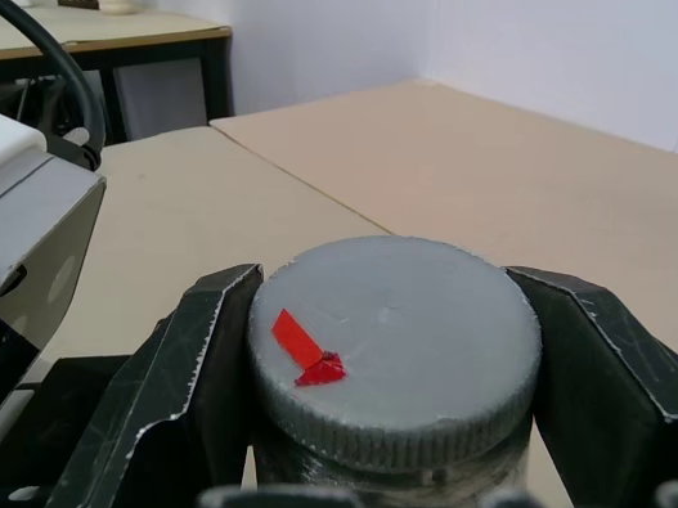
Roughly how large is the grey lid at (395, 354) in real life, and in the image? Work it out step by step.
Actual size ≈ 4.2 cm
Edges: (251, 354), (539, 354)
Size in pixels = 539 − 251 = 288 px
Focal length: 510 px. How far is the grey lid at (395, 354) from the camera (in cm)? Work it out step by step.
Depth = focal length × actual size ÷ size in pixels = 510 × 4.2 ÷ 288 = 7.4 cm
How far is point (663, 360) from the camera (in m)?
0.062
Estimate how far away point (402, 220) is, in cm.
43.2
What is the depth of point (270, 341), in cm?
7.6
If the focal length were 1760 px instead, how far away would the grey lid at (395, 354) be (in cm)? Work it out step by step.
Depth = focal length × actual size ÷ size in pixels = 1760 × 4.2 ÷ 288 = 25.7 cm
